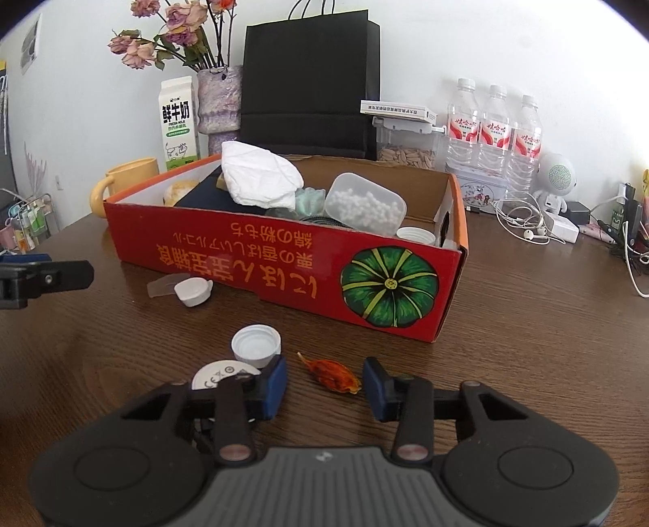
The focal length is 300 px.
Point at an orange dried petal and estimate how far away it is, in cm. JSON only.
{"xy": [331, 374], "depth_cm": 16.1}
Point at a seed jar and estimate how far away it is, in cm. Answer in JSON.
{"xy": [405, 144], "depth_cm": 44.9}
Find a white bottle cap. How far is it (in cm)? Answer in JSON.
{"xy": [256, 345], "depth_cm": 17.8}
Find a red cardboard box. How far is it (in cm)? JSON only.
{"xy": [252, 251], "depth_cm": 20.1}
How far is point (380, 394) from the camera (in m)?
0.097
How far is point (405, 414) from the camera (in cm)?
7.3
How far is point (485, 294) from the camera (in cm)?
24.4
